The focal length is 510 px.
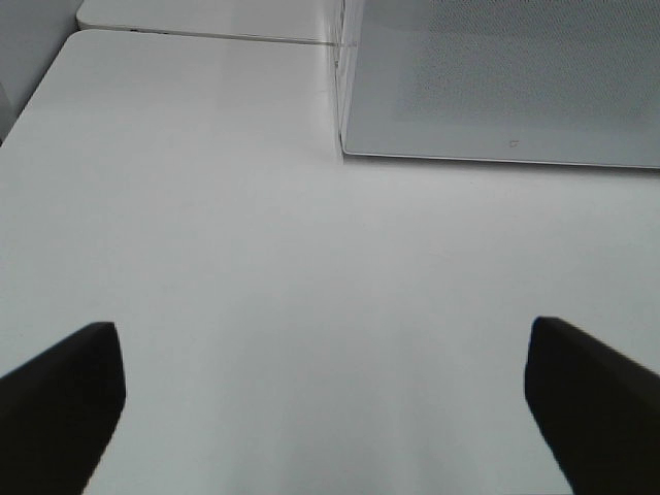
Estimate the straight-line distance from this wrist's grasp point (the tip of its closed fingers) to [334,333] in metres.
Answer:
0.284

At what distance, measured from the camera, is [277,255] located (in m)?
0.448

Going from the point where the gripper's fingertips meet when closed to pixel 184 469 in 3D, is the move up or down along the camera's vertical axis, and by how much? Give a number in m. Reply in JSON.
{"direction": "down", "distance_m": 0.124}

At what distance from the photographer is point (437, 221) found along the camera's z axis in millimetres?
487

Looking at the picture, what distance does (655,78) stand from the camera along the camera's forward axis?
457mm

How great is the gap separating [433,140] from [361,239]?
5.15 inches

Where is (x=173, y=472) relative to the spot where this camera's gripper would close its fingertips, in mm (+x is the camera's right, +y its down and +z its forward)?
(-98, 125, 205)

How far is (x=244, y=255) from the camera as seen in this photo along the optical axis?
445mm

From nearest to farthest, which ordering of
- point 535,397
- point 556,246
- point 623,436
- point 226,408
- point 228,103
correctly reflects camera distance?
point 623,436, point 535,397, point 226,408, point 556,246, point 228,103

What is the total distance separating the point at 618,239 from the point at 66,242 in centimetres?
50.0

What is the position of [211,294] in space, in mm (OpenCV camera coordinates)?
(-95, 57, 416)

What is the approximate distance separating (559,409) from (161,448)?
29.6cm

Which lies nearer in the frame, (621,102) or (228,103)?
(621,102)

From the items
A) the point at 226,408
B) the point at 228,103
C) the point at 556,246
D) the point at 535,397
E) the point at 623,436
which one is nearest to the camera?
the point at 623,436

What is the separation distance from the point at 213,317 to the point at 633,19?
16.23 inches

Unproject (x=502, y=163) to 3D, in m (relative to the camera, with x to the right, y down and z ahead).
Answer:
(0.187, -0.066, 0.548)

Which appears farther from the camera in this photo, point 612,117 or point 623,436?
point 612,117

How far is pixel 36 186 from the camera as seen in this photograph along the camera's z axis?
48.1 centimetres

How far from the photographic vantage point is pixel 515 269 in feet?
1.489

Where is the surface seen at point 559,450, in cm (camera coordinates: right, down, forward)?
(4.9, 4.8, 10.9)

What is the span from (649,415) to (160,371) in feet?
1.129

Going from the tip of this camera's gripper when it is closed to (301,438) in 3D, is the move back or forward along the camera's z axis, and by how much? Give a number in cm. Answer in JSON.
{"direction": "forward", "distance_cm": 22.4}

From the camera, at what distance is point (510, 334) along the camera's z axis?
41.0 centimetres

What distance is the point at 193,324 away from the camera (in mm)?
397

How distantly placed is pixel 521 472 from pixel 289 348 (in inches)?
7.07

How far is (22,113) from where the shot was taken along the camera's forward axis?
54.9 cm

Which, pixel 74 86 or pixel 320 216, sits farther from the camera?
pixel 74 86
